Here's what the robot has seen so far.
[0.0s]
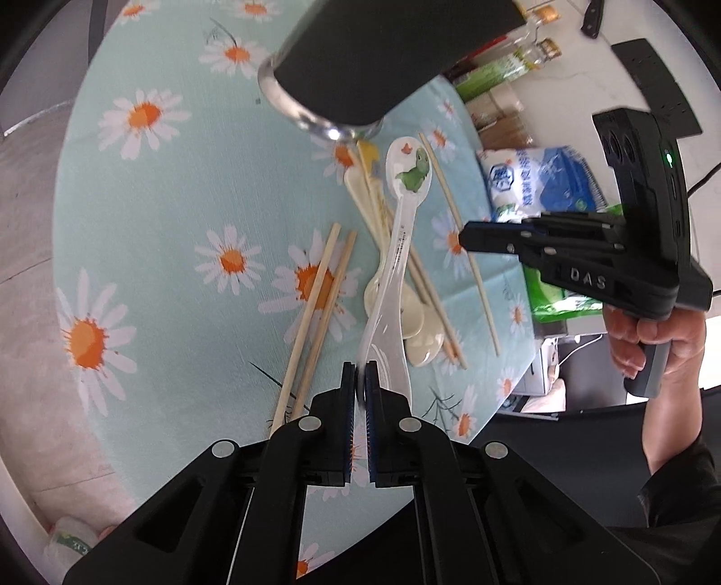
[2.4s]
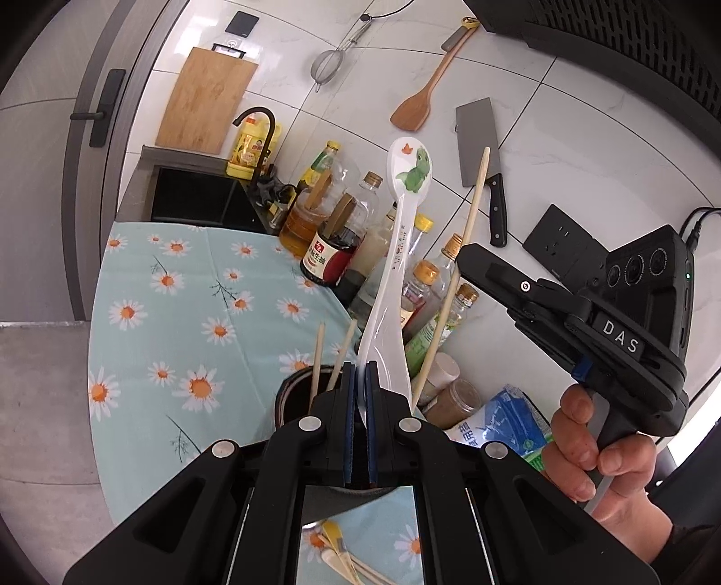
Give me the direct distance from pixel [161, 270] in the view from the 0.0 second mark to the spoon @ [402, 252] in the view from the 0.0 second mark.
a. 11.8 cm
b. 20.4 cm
a
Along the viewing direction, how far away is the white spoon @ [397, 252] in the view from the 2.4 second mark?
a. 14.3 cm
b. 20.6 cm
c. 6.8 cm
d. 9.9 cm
a
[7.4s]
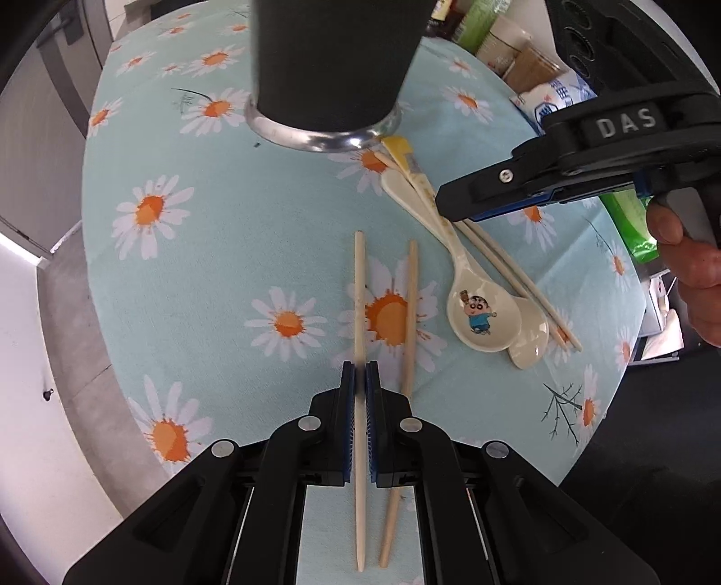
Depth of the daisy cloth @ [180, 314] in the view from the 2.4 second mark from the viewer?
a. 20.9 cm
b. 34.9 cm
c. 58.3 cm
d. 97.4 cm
b
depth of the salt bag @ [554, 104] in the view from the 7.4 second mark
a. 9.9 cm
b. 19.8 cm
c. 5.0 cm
b
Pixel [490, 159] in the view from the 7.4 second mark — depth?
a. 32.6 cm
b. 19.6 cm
b
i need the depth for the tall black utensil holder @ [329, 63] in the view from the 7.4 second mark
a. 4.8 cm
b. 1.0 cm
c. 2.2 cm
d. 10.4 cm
d
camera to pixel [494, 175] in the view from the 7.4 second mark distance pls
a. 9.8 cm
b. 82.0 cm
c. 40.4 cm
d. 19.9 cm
a
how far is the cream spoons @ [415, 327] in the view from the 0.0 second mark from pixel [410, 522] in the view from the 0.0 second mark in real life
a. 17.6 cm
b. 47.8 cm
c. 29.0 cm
a
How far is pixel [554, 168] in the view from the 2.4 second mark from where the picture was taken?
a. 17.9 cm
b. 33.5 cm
b
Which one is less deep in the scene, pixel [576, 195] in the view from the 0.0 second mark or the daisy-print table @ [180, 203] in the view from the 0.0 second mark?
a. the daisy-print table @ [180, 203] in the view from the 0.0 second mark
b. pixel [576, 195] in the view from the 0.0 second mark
a
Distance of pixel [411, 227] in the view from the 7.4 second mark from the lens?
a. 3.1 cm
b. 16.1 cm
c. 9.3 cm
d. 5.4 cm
b
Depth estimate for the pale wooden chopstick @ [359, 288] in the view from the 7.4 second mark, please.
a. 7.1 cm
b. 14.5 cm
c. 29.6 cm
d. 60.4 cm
b
